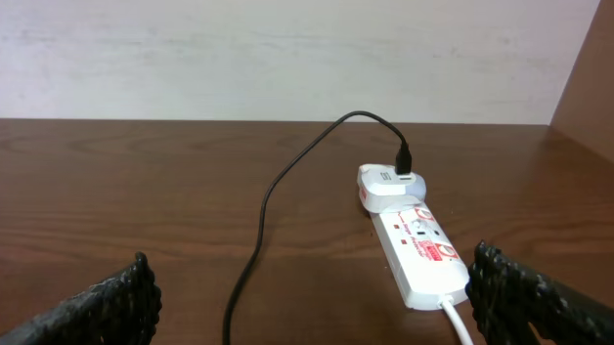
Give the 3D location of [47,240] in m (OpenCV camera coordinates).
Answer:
(-0.270, 0.071, 0.326)

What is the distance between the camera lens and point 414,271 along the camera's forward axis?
0.279 metres

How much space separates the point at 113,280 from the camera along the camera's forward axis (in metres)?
0.081

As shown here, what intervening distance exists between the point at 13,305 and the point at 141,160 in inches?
9.54

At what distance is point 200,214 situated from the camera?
0.372 metres

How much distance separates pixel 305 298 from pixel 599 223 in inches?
14.88

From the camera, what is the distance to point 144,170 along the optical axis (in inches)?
17.64

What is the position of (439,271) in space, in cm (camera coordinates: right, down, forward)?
(11.7, 8.7, 28.0)

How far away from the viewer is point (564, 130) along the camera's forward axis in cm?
61.6

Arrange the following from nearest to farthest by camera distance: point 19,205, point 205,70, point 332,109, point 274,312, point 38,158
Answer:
point 274,312 → point 19,205 → point 38,158 → point 205,70 → point 332,109

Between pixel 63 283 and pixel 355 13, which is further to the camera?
pixel 355 13

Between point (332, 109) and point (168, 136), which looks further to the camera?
point (332, 109)

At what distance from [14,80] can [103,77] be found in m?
0.151

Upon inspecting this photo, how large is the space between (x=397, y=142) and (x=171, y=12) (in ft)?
1.422

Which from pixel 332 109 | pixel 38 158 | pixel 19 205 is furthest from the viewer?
pixel 332 109

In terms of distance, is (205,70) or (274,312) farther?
(205,70)

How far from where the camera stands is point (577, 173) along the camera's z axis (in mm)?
488

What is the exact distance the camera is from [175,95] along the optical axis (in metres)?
0.576

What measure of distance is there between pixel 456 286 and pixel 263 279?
0.556ft

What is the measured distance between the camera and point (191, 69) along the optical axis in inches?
21.83

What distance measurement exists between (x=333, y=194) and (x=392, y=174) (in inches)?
3.63

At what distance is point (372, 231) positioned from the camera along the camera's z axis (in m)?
0.358

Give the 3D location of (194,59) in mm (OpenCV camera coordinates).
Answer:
(-196, -197, 546)
